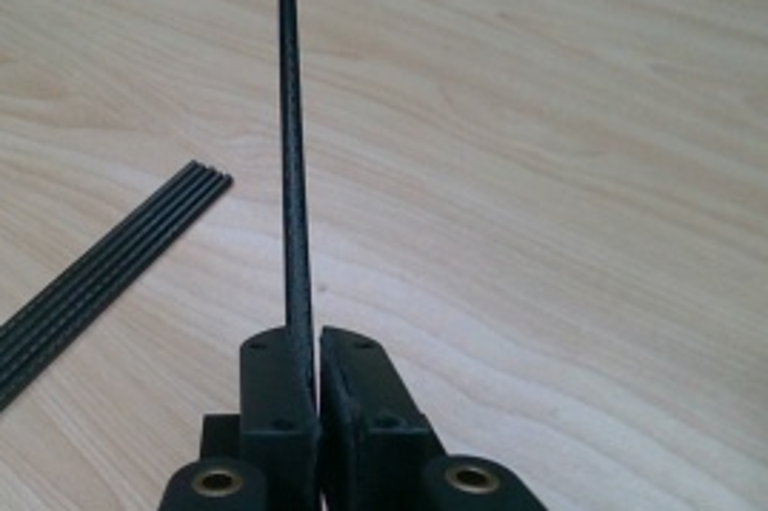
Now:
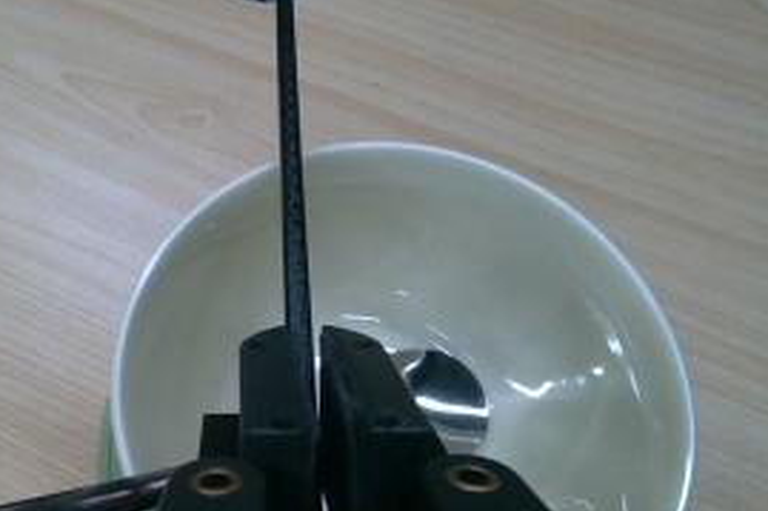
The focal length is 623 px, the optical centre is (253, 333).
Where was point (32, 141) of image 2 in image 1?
[637, 120]
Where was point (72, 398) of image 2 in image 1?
[756, 352]
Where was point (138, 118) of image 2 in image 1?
[745, 108]
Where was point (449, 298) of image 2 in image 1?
out of view
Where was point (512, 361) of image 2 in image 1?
out of view
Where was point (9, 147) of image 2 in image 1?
[615, 124]
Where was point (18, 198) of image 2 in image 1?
[638, 168]
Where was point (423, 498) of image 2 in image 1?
on the gripper
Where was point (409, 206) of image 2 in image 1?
out of view
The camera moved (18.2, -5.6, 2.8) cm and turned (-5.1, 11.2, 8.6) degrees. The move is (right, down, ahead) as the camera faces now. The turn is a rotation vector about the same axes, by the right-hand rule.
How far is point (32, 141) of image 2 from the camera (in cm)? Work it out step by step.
Match in image 1: (637, 120)
Lens distortion: small
Without the rotation = (637, 120) rotated by (5.1, -11.2, -8.6) degrees = (459, 34)
Parallax in x = 459 − 32 = 427 px
Pixels from centre = 459 − 253 = 206 px
Depth = (focal length × move right − pixels from centre × move ahead) / parallax = (623 × 18.2 − 206 × 2.8) / 427 = (11338.6 − 576.8) / 427 = 10761.8 / 427 = 25.2 cm
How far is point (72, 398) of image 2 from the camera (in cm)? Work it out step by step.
Match in image 1: (756, 352)
Lens distortion: small
Without the rotation = (756, 352) rotated by (5.1, -11.2, -8.6) degrees = (577, 239)
Parallax in x = 577 − 72 = 505 px
Pixels from centre = 577 − 253 = 324 px
Depth = (focal length × move right − pixels from centre × move ahead) / parallax = (623 × 18.2 − 324 × 2.8) / 505 = (11338.6 − 907.2) / 505 = 10431.4 / 505 = 20.7 cm
